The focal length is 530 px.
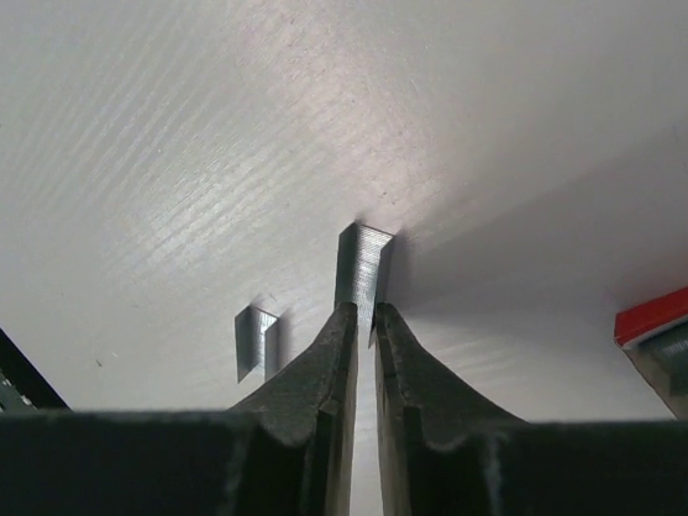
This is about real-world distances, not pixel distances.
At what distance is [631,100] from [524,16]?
2.6 cm

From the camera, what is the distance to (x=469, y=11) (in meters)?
0.10

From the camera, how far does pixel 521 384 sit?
14.5 centimetres

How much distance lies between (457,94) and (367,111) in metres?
0.02

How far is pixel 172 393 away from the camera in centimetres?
24.6

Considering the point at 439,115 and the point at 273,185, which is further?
the point at 273,185

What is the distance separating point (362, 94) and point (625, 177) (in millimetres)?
61

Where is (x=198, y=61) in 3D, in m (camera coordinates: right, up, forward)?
(-0.039, 0.053, 0.145)

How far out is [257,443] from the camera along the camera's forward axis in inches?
1.47

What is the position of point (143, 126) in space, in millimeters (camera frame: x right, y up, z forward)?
(-62, 41, 168)

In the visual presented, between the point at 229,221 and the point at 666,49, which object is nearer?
the point at 666,49

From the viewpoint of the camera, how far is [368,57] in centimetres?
12.0

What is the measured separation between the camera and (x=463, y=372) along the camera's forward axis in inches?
6.03

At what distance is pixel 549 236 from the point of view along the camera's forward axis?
0.393 feet

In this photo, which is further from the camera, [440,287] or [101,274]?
[101,274]

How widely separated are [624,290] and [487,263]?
3.2 centimetres

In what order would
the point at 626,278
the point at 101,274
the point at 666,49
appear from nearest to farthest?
the point at 666,49 → the point at 626,278 → the point at 101,274

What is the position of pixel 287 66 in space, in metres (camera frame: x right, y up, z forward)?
(-0.014, 0.048, 0.132)

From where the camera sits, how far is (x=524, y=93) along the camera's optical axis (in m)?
0.11

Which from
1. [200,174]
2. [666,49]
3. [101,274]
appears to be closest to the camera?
[666,49]

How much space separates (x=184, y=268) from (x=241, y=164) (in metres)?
0.06

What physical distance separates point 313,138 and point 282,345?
0.08m

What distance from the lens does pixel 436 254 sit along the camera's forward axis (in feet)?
0.45
